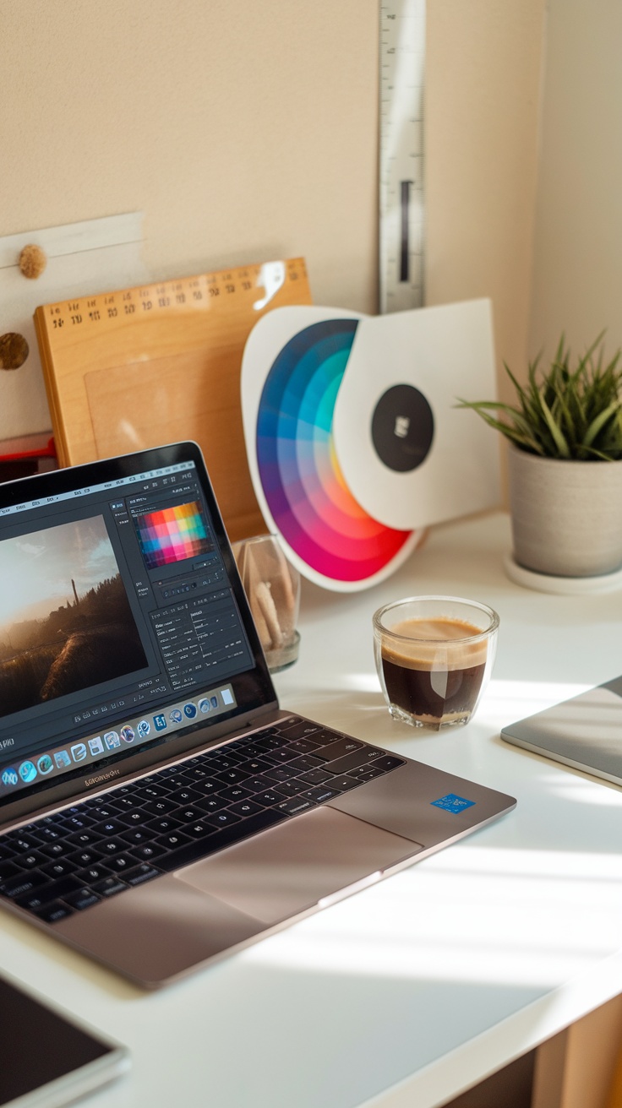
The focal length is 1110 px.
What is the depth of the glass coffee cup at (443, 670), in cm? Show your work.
Edges: (435, 596), (435, 729)
True size ≈ 10.6 cm
Apparent size = 729 - 596 = 133 px
Depth = focal length * true size / apparent size = 1110 * 10.6 / 133 = 88.5 cm
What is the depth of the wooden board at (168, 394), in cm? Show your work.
Edges: (235, 266), (235, 541)
True size ≈ 26.0 cm
Apparent size = 541 - 266 = 275 px
Depth = focal length * true size / apparent size = 1110 * 26.0 / 275 = 104.9 cm
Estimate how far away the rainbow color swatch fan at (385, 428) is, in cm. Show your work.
Edges: (346, 310), (346, 593)
True size ≈ 28.8 cm
Apparent size = 593 - 310 = 283 px
Depth = focal length * true size / apparent size = 1110 * 28.8 / 283 = 113.0 cm
